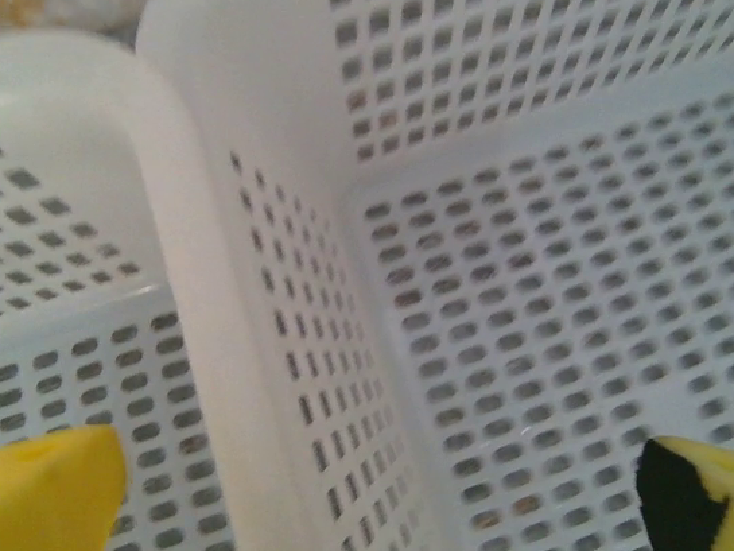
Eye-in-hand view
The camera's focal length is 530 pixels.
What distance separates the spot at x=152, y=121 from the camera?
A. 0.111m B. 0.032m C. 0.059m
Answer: A
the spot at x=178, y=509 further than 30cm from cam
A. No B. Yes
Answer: A
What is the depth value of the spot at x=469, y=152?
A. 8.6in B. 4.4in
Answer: A
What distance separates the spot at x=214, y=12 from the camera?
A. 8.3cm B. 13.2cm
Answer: B
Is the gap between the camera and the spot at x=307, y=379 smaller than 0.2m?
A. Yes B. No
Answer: A
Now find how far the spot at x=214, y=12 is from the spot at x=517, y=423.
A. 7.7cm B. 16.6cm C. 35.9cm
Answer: B
